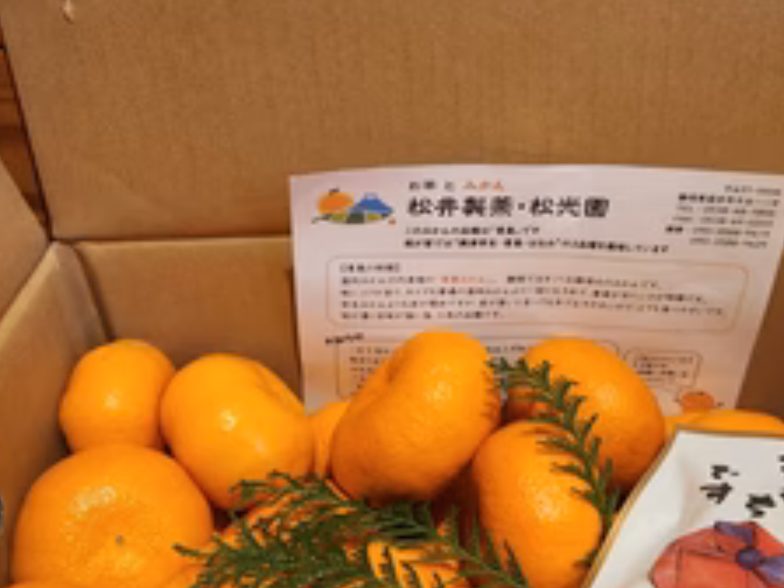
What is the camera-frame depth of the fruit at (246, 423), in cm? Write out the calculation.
Edges: (205, 355), (261, 480)
True span across the view ≈ 5.3 cm
Apparent span = sqrt((261 - 205)^2 + (480 - 355)^2) = 137 px
Focal length ≈ 930 px
Depth = focal length * true span / apparent span = 930 * 5.3 / 137 = 36.0 cm
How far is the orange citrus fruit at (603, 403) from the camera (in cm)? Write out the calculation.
Edges: (523, 355), (661, 448)
True span across the view ≈ 6.5 cm
Apparent span = sqrt((661 - 523)^2 + (448 - 355)^2) = 166 px
Depth = focal length * true span / apparent span = 930 * 6.5 / 166 = 36.4 cm
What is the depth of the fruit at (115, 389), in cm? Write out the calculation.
Edges: (62, 395), (163, 395)
True span across the view ≈ 4.1 cm
Apparent span = 163 - 62 = 101 px
Depth = focal length * true span / apparent span = 930 * 4.1 / 101 = 37.8 cm
